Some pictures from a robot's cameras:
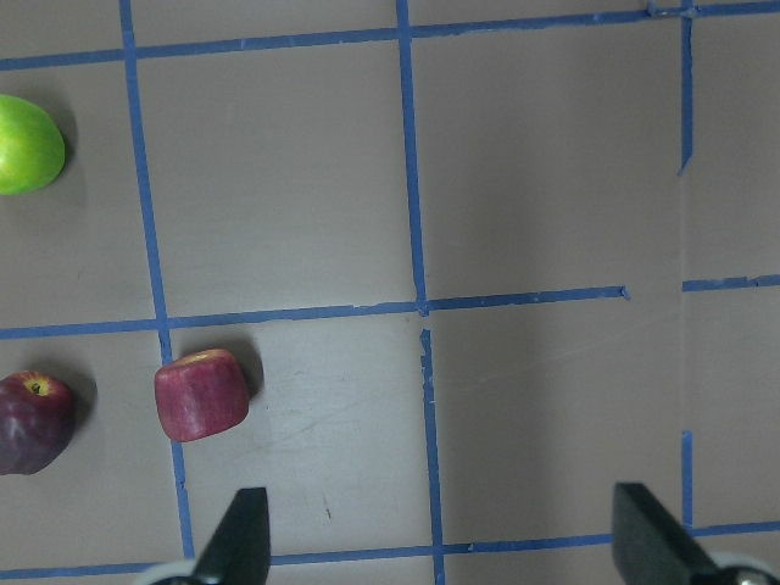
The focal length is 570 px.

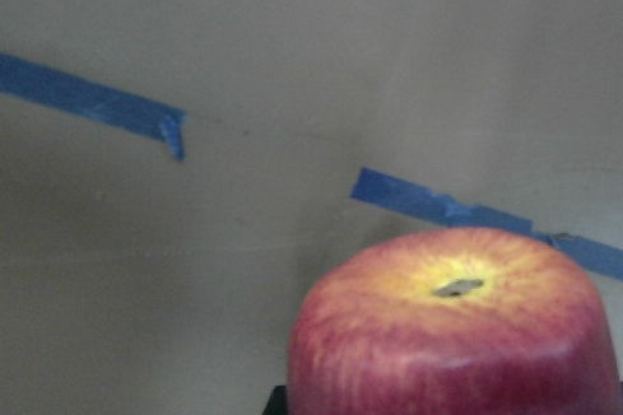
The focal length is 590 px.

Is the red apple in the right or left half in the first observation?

left

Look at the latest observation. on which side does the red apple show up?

right

